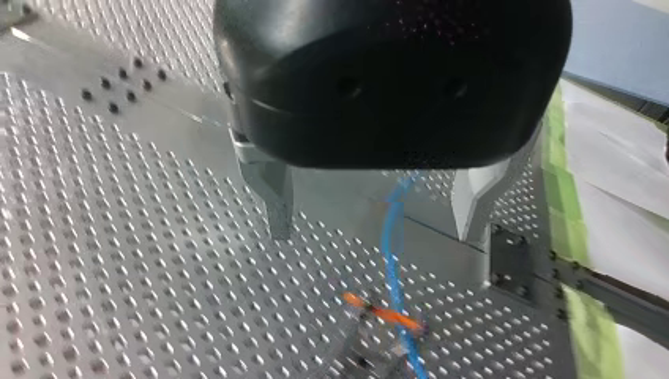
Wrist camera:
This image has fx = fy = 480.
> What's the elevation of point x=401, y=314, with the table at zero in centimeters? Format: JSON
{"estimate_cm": 0.0}
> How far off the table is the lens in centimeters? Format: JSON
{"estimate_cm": 32.3}
